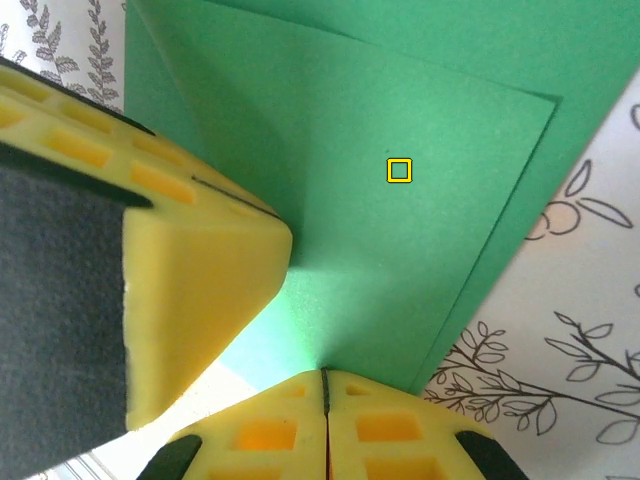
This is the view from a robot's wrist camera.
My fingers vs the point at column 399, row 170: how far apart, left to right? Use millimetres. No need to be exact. 12 millimetres to the right
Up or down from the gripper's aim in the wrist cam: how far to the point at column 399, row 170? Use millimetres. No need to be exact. 54 millimetres up
